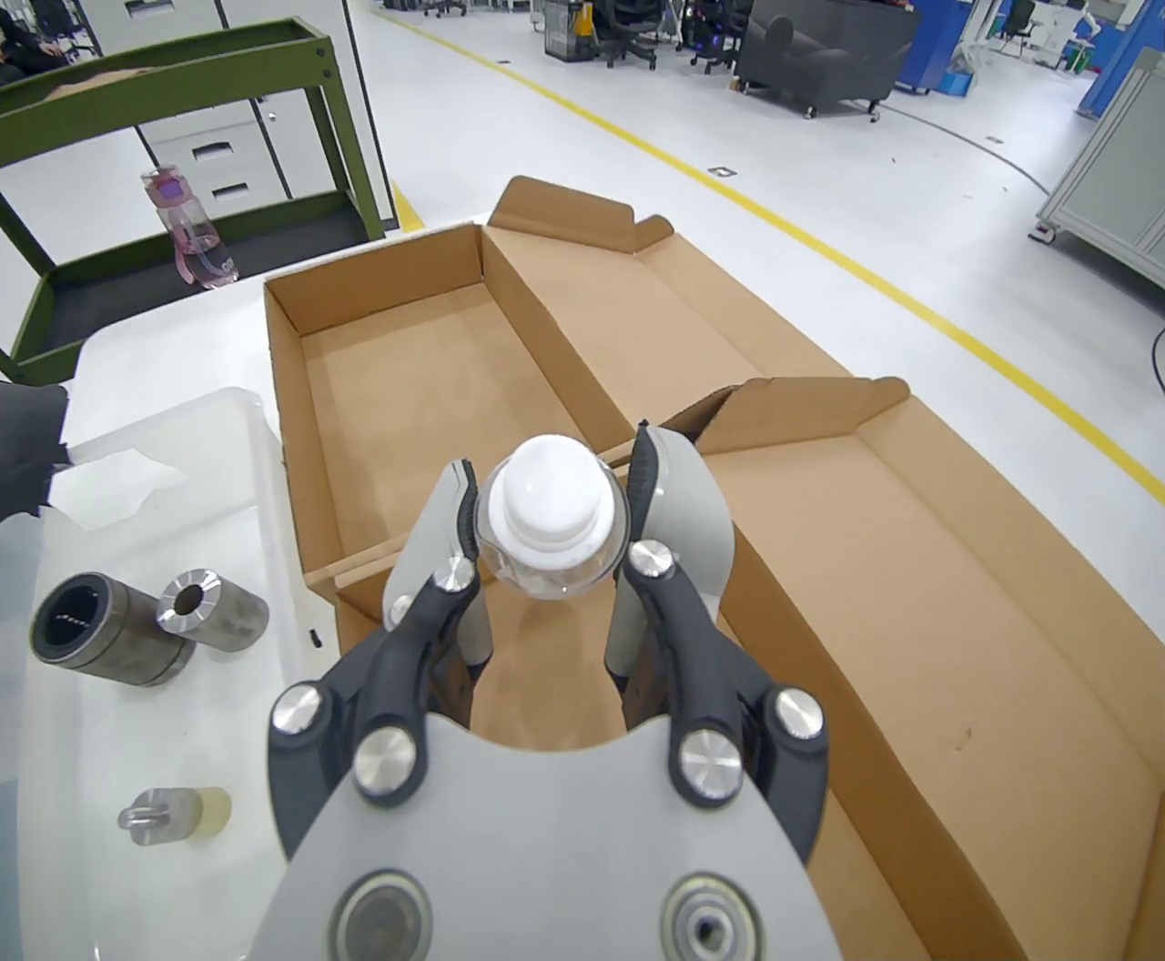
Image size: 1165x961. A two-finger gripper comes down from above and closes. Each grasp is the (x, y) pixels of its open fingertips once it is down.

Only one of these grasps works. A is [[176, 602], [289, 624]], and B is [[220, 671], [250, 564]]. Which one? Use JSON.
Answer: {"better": "B", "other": "blocked"}

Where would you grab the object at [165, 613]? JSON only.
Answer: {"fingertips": [[207, 657], [234, 576]]}

